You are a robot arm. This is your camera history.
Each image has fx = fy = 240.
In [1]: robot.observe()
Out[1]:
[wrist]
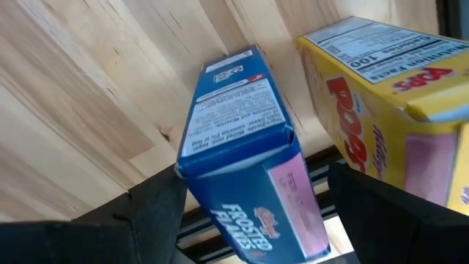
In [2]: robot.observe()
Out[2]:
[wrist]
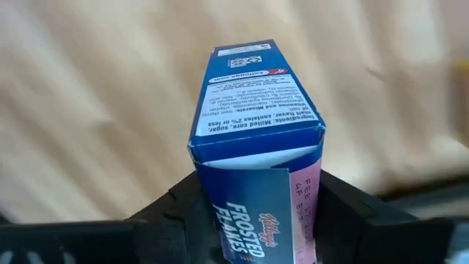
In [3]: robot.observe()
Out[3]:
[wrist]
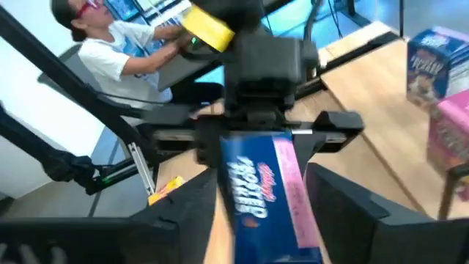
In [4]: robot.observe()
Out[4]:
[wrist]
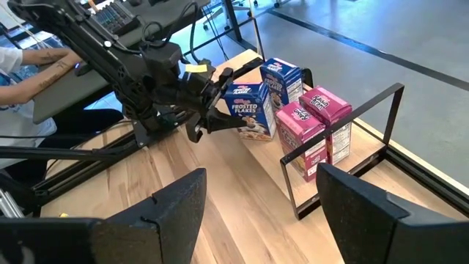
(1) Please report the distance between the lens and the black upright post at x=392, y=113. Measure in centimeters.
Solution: approximately 36.5 cm
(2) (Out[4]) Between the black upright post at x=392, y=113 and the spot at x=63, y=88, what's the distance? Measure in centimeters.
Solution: approximately 109.4 cm
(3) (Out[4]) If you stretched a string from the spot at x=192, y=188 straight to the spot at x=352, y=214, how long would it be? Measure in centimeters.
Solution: approximately 5.4 cm
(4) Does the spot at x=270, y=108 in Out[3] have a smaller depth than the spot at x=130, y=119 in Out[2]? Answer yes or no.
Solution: yes
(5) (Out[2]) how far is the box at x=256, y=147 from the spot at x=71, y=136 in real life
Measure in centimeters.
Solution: approximately 31.2 cm
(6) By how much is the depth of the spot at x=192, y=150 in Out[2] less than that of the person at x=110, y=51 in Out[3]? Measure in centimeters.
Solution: 103.1 cm
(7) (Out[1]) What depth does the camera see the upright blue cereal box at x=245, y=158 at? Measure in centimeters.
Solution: approximately 7.3 cm
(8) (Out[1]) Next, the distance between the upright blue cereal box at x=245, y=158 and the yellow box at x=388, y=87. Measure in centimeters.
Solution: approximately 5.5 cm
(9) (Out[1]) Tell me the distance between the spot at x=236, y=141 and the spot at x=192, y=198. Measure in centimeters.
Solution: approximately 18.8 cm
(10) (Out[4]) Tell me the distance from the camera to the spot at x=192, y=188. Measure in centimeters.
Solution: approximately 8.2 cm
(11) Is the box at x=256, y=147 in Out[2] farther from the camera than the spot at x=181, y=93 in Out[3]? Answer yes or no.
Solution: no
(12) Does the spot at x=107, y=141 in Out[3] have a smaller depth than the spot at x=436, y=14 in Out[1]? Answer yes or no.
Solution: no
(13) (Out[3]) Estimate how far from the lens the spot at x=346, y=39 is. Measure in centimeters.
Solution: approximately 70.3 cm
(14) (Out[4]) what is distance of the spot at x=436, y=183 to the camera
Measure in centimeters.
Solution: approximately 38.0 cm
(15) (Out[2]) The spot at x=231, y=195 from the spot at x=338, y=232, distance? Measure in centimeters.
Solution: approximately 3.5 cm
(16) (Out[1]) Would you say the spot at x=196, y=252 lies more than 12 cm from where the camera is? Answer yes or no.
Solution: yes
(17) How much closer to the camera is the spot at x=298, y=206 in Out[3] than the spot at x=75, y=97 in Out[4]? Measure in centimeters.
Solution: 74.8 cm
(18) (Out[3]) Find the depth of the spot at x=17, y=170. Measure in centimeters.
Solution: approximately 285.4 cm
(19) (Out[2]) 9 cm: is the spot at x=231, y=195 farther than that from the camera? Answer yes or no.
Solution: no
